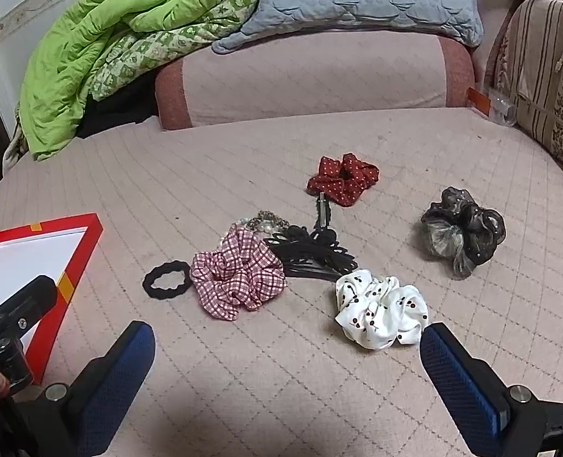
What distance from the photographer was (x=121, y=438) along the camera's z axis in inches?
7.86

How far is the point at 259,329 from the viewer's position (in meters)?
0.28

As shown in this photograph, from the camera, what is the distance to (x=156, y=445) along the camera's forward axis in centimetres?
19.6

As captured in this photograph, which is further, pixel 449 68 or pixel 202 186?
pixel 449 68

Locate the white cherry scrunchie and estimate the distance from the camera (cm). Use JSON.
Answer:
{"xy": [381, 309], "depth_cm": 23.1}

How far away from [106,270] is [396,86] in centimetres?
68.0

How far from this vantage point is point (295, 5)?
0.58 meters

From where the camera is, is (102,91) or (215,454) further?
(102,91)

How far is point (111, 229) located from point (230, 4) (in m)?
0.55

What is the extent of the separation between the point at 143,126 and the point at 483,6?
0.95 meters

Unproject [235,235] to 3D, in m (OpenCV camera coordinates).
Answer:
(-0.042, 0.006, 0.290)

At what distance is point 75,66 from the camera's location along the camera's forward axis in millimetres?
644

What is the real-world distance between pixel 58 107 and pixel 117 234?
548mm

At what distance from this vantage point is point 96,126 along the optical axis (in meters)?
0.73

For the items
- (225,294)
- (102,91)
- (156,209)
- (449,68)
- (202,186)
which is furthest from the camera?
(102,91)

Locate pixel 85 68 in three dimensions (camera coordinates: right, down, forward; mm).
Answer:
(-533, -435, 669)

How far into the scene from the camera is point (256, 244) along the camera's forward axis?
11.40 inches

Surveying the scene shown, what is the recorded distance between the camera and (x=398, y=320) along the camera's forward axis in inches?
8.47
